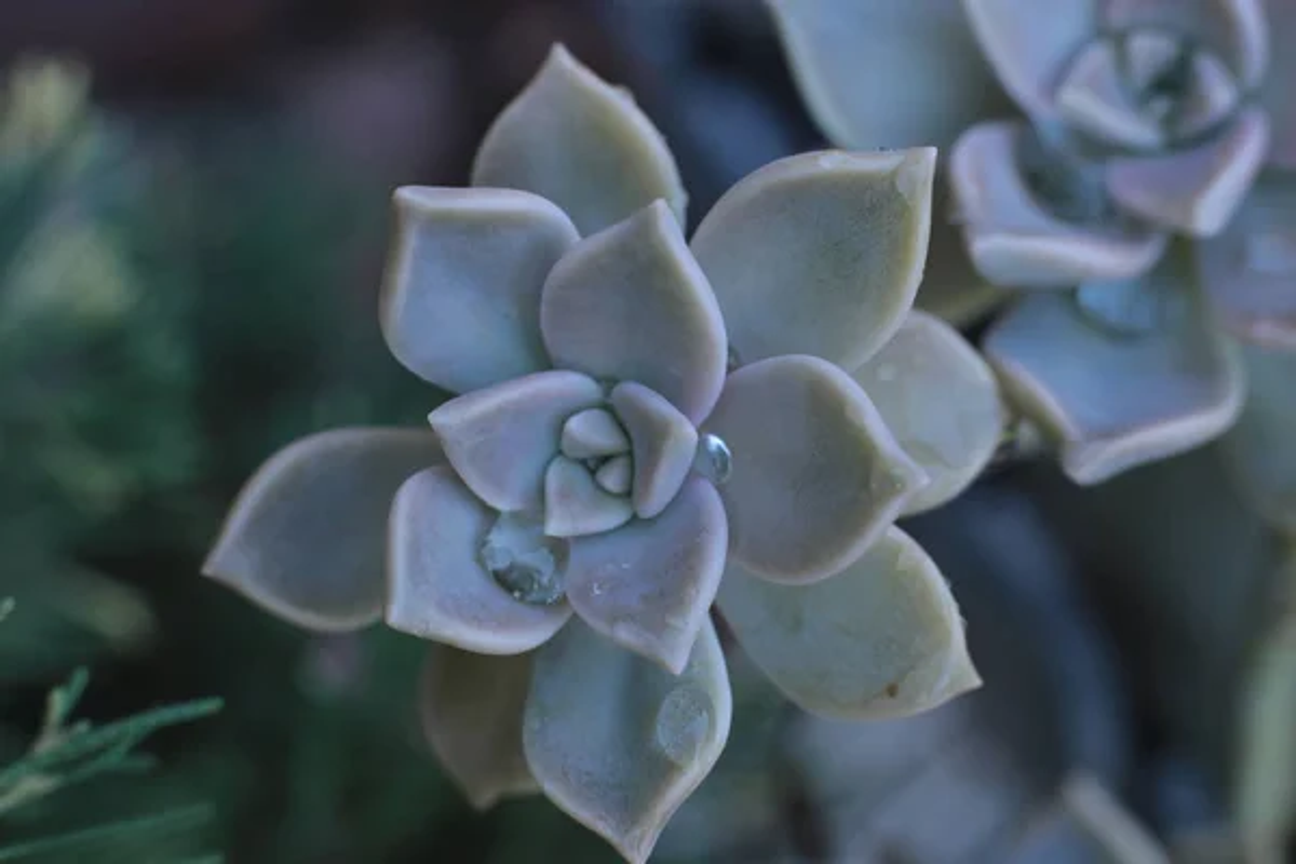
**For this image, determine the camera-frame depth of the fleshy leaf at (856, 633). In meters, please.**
around 0.222 meters

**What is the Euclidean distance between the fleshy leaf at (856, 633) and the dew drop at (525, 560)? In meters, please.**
around 0.033 meters

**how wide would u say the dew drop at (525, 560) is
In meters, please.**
around 0.007 meters

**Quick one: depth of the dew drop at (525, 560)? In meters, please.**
around 0.222 meters

